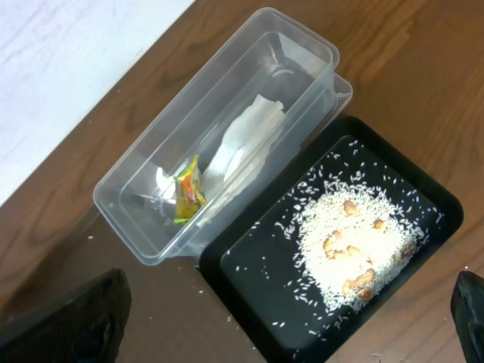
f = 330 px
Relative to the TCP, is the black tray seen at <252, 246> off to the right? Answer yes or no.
No
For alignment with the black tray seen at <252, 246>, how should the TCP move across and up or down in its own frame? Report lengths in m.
left by 0.046 and down by 0.186
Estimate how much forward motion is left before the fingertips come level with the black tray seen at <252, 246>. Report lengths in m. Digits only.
0.281
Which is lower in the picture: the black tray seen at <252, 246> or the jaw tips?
The jaw tips
